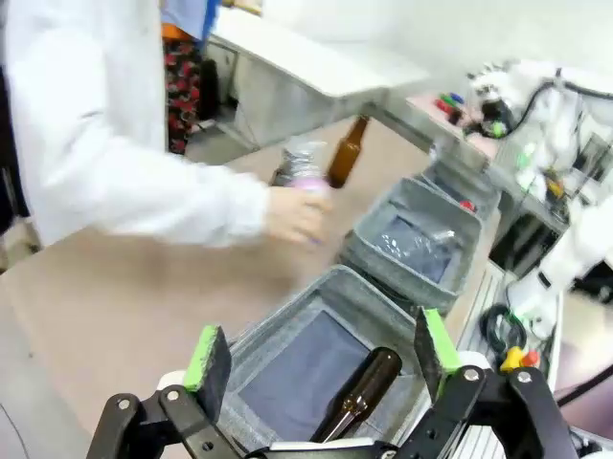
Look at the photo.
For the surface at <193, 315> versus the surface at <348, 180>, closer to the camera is the surface at <193, 315>.
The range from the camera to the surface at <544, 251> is 1751 millimeters.
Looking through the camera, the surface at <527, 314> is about 859 millimeters away.
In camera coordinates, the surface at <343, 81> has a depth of 1403 millimeters.
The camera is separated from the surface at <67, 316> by 390 millimeters.
